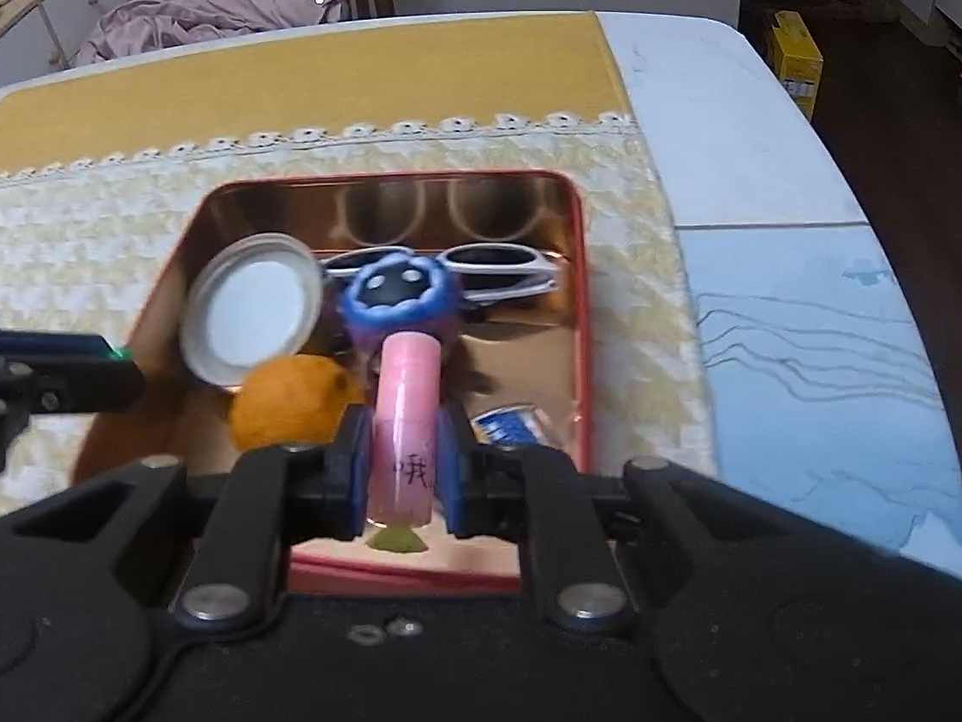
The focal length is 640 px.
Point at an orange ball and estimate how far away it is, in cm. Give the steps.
Location: (293, 397)
Endpoints: (231, 406), (363, 394)
Size in pixels = √((363 - 231)² + (406 - 394)²) = 133 px
Real size ≈ 5.0 cm
Depth = focal length · real size / size in pixels = 640 · 5.0 / 133 = 24.1 cm
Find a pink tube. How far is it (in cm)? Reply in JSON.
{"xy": [408, 378], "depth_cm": 14.8}
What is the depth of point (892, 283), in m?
0.28
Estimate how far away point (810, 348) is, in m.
0.26
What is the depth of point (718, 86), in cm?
41.8
